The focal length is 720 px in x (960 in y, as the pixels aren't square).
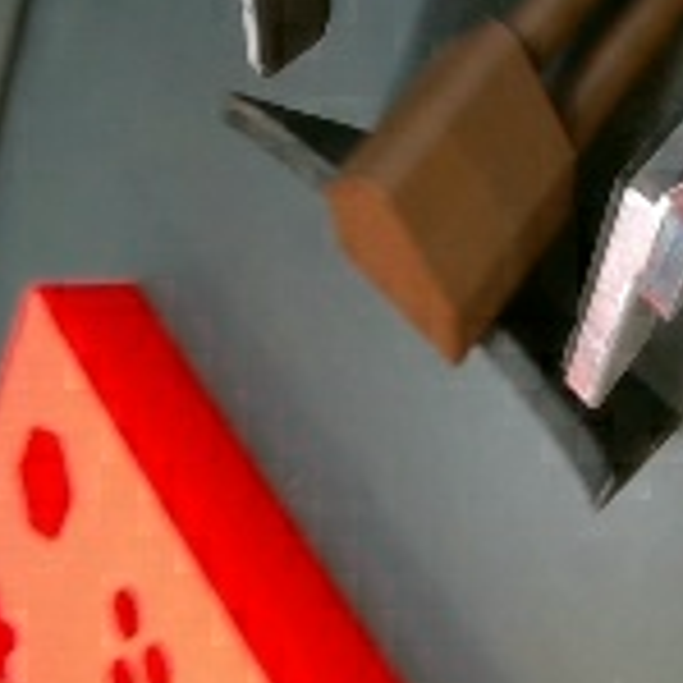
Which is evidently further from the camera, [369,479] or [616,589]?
[369,479]

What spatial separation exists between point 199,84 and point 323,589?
0.526 feet

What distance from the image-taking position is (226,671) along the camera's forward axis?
0.235m

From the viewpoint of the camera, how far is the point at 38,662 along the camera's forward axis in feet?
0.974

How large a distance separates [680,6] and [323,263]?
13.7 centimetres

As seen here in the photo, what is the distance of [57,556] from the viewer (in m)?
0.286

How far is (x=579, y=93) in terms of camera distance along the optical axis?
6.54 inches

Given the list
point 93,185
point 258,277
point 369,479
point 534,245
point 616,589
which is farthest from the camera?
point 93,185

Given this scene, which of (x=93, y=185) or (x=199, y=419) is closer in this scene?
(x=199, y=419)

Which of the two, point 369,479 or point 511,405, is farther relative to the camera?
point 369,479

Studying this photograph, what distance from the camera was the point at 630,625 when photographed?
8.17 inches

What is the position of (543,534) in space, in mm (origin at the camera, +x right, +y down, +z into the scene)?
(63, 45, 222)

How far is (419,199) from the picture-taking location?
0.466 ft

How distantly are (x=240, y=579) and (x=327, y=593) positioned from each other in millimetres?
35

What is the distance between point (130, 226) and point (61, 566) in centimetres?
11.4

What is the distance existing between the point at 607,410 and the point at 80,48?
0.284m

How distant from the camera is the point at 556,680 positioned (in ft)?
0.726

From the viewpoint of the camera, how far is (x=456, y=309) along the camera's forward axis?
0.147 metres

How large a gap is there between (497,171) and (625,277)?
0.042 m

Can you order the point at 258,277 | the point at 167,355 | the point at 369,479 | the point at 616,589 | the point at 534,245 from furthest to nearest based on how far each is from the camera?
the point at 167,355
the point at 258,277
the point at 369,479
the point at 616,589
the point at 534,245

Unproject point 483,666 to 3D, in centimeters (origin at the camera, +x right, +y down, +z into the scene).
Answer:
(4.7, 8.1, 23.6)

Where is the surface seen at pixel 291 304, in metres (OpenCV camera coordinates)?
(-0.019, -0.011, 0.277)

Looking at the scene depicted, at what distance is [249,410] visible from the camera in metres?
0.291
